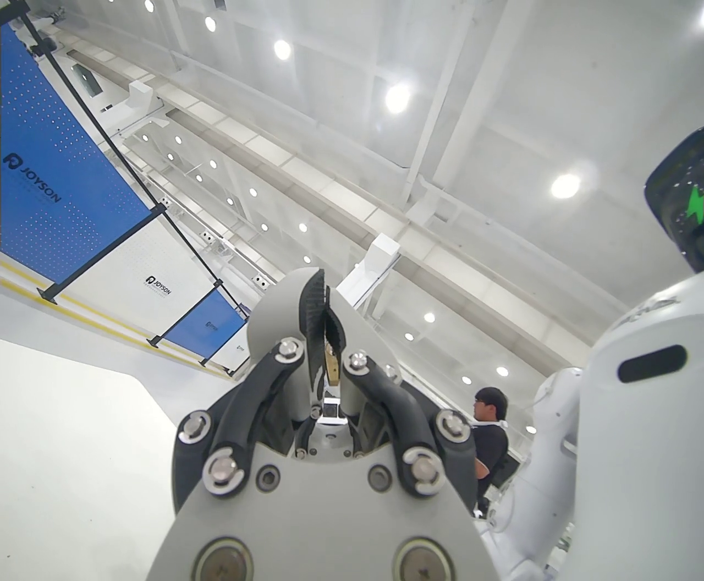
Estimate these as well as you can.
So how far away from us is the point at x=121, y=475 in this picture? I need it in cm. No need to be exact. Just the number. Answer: 36
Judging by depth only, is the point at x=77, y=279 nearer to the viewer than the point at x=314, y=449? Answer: No
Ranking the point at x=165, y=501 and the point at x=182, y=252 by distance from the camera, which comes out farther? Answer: point at x=182, y=252
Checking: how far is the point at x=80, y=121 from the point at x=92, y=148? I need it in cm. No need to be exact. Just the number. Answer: 17
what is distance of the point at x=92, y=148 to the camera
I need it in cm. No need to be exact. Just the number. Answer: 161
